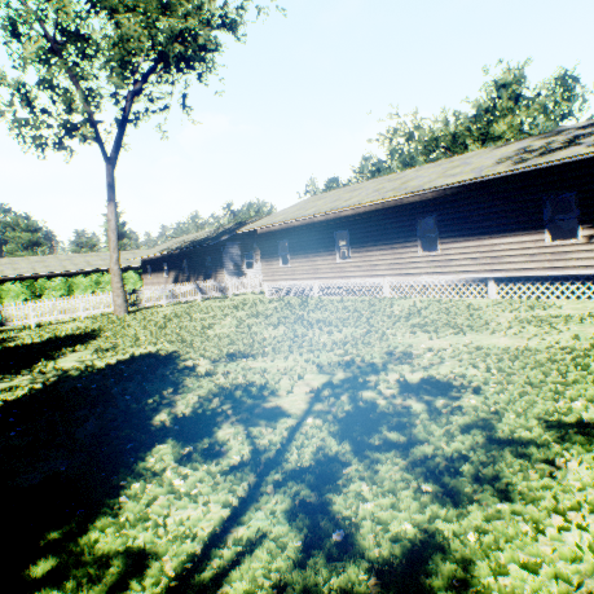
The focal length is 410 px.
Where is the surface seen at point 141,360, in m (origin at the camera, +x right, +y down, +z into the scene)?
(-4.03, 1.63, 10.91)

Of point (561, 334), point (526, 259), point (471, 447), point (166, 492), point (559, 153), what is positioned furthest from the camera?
point (526, 259)

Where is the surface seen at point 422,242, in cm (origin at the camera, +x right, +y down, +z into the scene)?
(641, -279, 2089)

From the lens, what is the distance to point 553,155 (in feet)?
40.9

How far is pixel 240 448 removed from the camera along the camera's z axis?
507cm

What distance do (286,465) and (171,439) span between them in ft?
6.00

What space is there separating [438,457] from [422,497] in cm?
98

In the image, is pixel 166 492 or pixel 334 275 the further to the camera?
pixel 334 275

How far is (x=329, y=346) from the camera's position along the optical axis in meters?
10.2

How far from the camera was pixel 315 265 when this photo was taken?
22.9 meters

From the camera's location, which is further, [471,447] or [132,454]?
[132,454]

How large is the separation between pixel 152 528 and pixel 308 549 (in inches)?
54.6

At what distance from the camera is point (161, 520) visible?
12.5 ft

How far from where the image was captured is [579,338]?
854 centimetres

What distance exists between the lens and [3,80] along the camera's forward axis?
65.3 feet

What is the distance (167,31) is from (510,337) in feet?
67.9

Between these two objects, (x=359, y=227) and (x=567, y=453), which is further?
(x=359, y=227)

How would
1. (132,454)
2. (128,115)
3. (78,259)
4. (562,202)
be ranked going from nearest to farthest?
(132,454) < (562,202) < (128,115) < (78,259)

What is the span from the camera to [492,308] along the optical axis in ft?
44.1

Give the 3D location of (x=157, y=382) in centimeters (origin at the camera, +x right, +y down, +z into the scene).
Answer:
(-284, 173, 857)

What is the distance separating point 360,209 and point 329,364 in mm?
12690

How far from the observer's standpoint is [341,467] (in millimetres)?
4358

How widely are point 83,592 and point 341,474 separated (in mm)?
2286
